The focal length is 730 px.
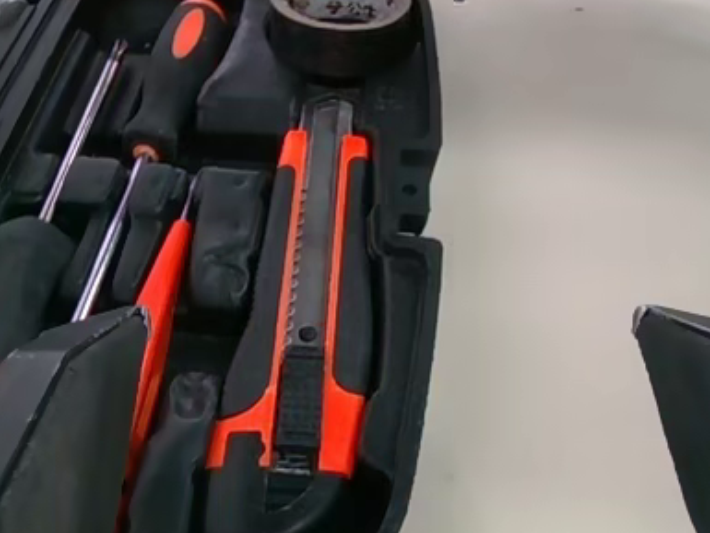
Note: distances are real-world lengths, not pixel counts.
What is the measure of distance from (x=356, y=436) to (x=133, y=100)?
14.9cm

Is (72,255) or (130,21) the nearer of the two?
(72,255)

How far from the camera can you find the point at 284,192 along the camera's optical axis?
0.221 m

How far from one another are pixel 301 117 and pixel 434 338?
0.311 ft

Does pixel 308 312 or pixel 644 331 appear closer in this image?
pixel 644 331

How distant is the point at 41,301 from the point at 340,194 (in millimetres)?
90

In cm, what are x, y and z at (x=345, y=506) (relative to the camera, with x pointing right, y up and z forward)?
(-0.2, -5.6, 16.7)

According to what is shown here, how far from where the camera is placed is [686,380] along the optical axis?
0.293ft

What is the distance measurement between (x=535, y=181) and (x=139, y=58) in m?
0.150

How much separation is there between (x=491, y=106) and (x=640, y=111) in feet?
0.184

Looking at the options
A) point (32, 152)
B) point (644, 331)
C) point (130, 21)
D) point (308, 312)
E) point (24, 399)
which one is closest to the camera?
point (24, 399)

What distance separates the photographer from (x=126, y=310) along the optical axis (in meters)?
0.096

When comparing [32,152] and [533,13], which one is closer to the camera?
[32,152]

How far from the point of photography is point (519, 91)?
0.941 feet

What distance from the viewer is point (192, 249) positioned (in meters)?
0.210

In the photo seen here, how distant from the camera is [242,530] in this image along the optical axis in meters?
0.163

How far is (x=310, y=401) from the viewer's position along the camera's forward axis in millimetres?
180

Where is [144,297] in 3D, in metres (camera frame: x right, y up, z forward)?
(-0.057, -0.009, 0.198)

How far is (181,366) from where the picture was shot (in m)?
0.199

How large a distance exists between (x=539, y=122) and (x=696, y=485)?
0.207 meters

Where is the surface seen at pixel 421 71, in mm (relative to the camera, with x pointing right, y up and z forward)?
(23, 68, 260)

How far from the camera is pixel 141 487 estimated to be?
16.6 cm

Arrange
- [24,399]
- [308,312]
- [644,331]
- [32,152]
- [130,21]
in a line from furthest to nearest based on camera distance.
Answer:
[130,21] → [32,152] → [308,312] → [644,331] → [24,399]
